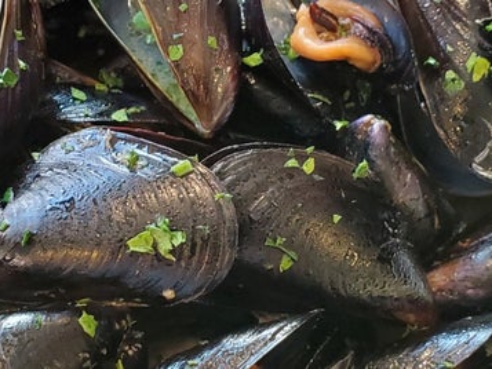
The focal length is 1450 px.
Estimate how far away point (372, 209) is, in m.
0.331
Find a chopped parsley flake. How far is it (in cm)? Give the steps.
Location: (157, 238)
Edges: (126, 244), (185, 236)
Size in pixels = sqrt((185 - 126)**2 + (244 - 236)**2) = 60 px
Actual size ~ 1.3 cm
Depth = focal length * actual size / size in pixels = 1450 * 1.3 / 60 = 31.4 cm
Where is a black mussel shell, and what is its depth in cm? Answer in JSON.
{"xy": [102, 227], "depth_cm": 31.3}
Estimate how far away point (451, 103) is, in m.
0.333
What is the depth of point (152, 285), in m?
0.316
